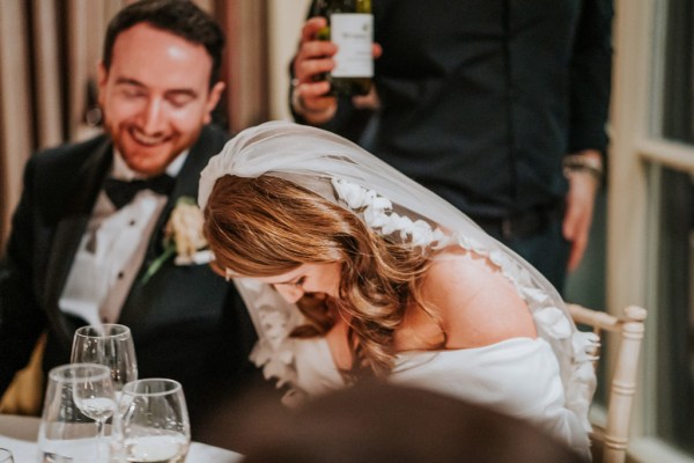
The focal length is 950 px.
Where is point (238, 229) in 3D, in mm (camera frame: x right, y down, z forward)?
(-153, -2, 1353)

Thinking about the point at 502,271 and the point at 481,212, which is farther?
the point at 481,212

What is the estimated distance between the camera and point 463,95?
5.47 ft

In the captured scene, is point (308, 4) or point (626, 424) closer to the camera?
point (626, 424)

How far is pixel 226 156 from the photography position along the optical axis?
1.38m

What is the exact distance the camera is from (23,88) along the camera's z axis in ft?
7.56

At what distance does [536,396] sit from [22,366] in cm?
113

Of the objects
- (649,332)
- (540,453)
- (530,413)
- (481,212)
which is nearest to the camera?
(540,453)

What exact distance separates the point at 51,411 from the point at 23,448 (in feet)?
0.99

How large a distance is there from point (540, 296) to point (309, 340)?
16.1 inches

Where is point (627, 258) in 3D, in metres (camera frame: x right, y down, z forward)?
(0.60, 0.06, 2.06)

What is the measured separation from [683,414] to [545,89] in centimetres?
93

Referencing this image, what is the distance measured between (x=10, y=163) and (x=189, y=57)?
80cm

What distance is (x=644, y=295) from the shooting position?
209cm

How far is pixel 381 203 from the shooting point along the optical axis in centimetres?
132

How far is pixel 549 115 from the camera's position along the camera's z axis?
1698 millimetres

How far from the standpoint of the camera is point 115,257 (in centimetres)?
185

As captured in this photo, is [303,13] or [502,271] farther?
[303,13]

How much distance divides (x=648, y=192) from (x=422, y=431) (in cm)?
165

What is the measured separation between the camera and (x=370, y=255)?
134 cm

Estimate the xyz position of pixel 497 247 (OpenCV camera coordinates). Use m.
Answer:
(0.21, 0.02, 1.34)

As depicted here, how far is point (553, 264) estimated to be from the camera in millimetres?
1792

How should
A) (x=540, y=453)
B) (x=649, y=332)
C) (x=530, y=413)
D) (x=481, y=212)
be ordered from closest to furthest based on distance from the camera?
(x=540, y=453)
(x=530, y=413)
(x=481, y=212)
(x=649, y=332)
